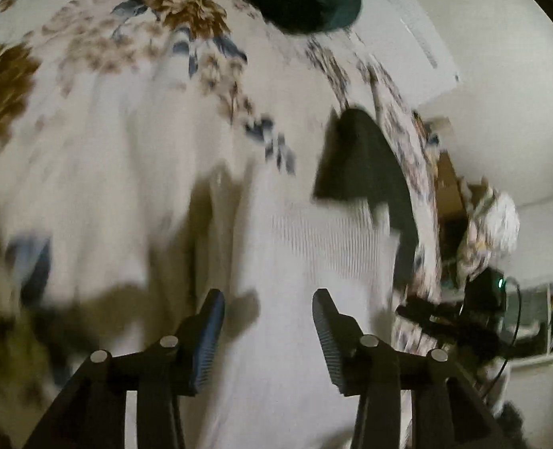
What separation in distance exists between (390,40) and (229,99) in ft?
5.060

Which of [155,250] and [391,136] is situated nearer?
[155,250]

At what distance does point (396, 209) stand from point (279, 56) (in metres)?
0.358

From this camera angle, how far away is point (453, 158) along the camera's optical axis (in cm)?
181.1

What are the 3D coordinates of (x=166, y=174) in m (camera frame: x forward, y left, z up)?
(0.184, 0.091, 0.042)

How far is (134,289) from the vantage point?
0.479ft

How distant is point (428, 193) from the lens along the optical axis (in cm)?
85.3

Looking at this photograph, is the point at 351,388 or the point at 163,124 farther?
the point at 163,124

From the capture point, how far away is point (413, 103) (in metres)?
1.442

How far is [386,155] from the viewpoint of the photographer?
0.439 meters

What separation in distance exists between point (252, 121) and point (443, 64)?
1.753 meters

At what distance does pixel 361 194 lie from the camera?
13.65 inches

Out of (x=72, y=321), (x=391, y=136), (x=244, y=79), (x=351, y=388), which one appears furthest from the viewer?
(x=391, y=136)

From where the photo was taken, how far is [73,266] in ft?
0.384

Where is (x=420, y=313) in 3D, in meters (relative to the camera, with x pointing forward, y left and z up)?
(0.308, -0.222, -0.135)

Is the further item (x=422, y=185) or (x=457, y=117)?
(x=457, y=117)

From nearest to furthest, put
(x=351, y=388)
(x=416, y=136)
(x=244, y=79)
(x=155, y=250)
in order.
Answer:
(x=351, y=388)
(x=155, y=250)
(x=244, y=79)
(x=416, y=136)

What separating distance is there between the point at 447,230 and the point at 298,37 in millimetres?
2146

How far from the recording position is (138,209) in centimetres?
16.1

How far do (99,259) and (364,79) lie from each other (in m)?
0.909

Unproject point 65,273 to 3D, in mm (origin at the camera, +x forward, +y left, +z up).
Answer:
(113, 139, -31)

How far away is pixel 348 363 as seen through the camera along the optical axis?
7.3 centimetres

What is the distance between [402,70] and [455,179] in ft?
3.217
